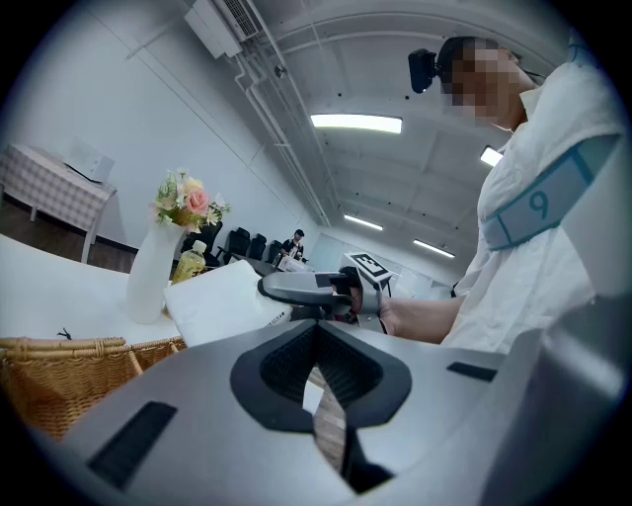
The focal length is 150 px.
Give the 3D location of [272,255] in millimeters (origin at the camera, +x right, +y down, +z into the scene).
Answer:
(-1107, 167, 3784)

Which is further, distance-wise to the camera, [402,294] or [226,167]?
[402,294]

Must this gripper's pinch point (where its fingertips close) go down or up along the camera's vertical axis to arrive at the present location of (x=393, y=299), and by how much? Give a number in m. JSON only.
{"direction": "down", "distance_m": 0.026}

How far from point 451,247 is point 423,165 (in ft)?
11.343

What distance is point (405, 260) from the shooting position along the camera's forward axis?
4.586 meters

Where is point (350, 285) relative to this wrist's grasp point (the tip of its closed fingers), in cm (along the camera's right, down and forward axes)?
(3.8, -0.6, 8.2)

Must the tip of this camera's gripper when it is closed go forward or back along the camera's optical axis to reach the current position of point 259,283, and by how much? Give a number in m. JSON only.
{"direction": "forward", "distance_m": 0.040}

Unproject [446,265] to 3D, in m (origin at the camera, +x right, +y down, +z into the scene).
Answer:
(4.462, 0.555, 4.094)

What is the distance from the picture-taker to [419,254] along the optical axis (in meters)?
4.489

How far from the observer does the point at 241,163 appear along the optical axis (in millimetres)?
2332

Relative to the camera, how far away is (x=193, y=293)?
11.6 centimetres

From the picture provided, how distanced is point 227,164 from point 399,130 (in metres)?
2.559

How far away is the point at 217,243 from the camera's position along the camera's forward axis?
2479mm

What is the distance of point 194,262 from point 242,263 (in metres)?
0.233

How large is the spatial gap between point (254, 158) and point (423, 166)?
3.288m

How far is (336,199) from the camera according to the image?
4.748m

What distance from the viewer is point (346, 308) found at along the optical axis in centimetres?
17.7

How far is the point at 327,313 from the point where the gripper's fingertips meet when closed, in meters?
0.069

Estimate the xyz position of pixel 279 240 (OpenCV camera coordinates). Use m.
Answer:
(-0.974, -0.234, 4.106)

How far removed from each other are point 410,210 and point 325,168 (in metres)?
2.669

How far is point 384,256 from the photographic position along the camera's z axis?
15.804 ft

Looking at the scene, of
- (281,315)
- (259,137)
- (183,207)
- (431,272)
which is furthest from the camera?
(431,272)

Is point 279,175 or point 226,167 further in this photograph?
point 279,175

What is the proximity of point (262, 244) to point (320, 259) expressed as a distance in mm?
2505

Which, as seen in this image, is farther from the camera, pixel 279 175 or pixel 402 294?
pixel 402 294

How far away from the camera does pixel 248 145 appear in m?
2.288

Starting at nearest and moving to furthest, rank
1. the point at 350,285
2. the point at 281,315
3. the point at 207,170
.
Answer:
the point at 281,315
the point at 350,285
the point at 207,170
